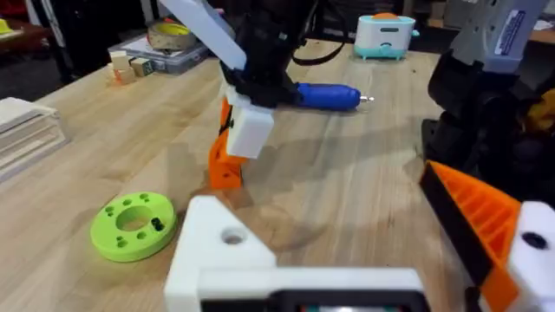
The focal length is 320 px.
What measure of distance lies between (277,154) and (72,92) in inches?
17.83

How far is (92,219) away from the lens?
37.0 cm

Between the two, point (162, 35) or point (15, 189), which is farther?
point (162, 35)

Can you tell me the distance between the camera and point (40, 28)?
1.314m

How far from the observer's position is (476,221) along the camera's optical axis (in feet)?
0.414

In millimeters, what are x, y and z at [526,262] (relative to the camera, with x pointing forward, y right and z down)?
(101, 80, 33)

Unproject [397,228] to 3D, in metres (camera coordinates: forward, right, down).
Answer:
(0.367, 0.142, 0.080)

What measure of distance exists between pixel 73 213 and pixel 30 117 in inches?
7.52

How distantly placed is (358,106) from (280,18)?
36.2 cm

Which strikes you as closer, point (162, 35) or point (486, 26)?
point (486, 26)

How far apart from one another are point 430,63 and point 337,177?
0.529 meters

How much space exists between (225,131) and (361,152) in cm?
22.5

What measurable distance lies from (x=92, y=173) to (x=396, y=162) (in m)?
0.432

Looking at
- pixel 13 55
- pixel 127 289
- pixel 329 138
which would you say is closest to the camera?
pixel 127 289

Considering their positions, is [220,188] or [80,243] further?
[220,188]

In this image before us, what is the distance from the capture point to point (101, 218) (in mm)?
346

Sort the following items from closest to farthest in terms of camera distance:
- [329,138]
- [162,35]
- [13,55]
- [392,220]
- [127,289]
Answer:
[127,289] → [392,220] → [329,138] → [162,35] → [13,55]

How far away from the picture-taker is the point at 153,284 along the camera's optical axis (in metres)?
0.306

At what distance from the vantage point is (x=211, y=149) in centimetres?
38.4

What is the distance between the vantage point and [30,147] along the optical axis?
453 mm

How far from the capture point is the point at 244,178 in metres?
0.432

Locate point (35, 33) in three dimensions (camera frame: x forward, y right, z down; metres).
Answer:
(1.261, -0.955, -0.503)

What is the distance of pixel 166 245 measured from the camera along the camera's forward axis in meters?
0.343
